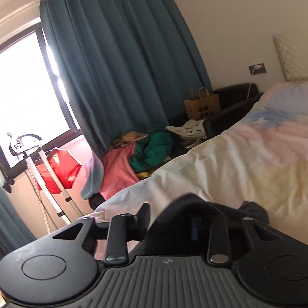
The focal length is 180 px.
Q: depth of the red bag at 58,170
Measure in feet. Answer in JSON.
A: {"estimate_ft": 3.6}
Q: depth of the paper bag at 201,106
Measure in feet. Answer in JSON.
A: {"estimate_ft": 4.9}
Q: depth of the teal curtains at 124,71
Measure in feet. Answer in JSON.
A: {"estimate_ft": 4.7}
